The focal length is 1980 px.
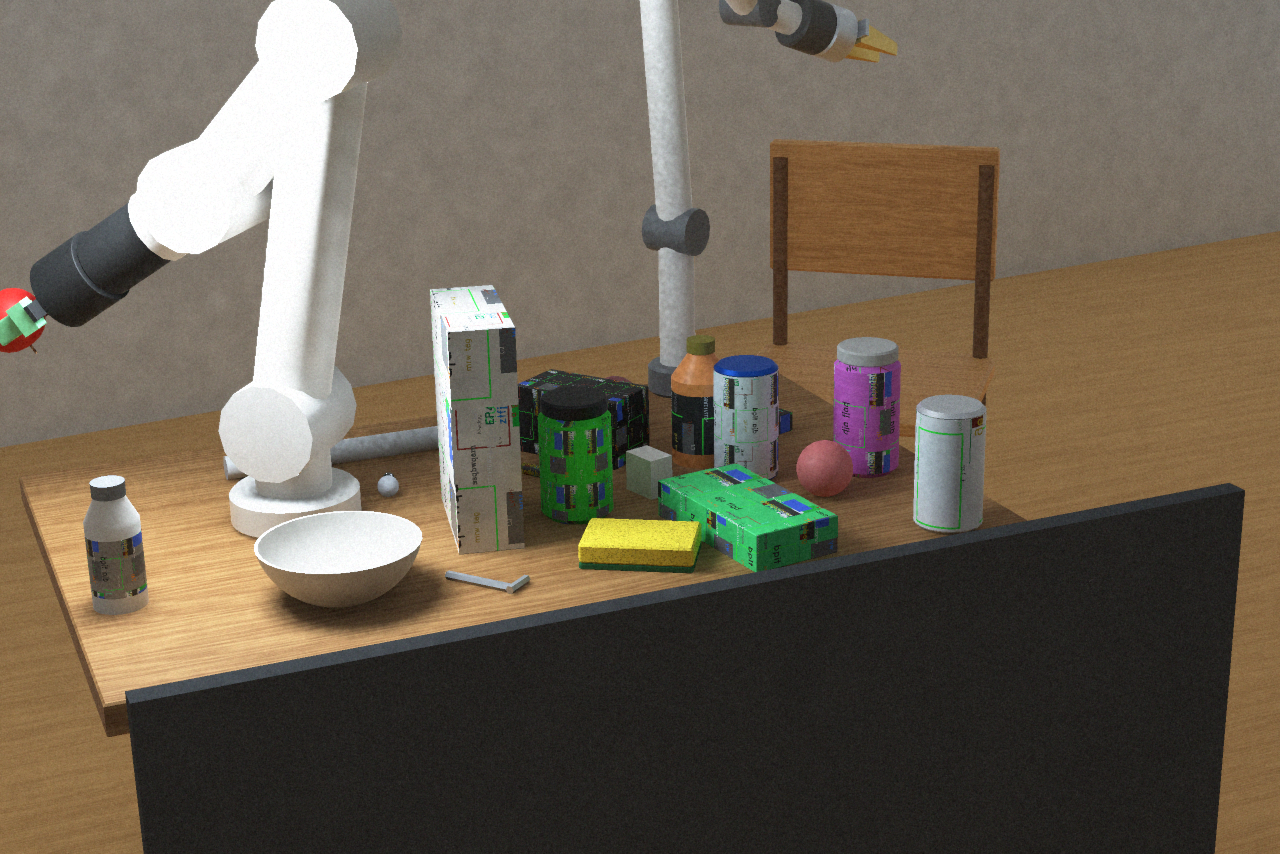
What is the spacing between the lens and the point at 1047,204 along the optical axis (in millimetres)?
6016

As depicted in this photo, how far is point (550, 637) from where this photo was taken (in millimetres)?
1411

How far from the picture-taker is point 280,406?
1.87 metres

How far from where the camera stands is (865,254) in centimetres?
368.0

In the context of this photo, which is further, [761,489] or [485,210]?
[485,210]

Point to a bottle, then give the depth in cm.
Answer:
(114, 549), 173.3 cm

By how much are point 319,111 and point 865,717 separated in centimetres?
72.9

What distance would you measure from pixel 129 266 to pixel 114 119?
9.475 ft

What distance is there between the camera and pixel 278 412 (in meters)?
1.87

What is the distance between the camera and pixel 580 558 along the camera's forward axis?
1824 millimetres

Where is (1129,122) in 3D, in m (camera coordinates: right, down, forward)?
(1.502, -0.935, 6.079)

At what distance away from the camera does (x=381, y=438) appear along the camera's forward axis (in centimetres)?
211.8

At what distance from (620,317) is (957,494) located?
3.58 metres

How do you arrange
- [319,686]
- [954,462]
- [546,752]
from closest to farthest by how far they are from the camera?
1. [319,686]
2. [546,752]
3. [954,462]

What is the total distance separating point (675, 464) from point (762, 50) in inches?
137.13

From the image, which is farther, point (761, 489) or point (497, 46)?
point (497, 46)

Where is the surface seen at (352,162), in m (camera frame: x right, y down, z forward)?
(-0.264, -0.243, 1.819)

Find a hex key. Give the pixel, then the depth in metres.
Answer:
(488, 582), 1.788 metres

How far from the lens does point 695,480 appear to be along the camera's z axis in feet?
6.35
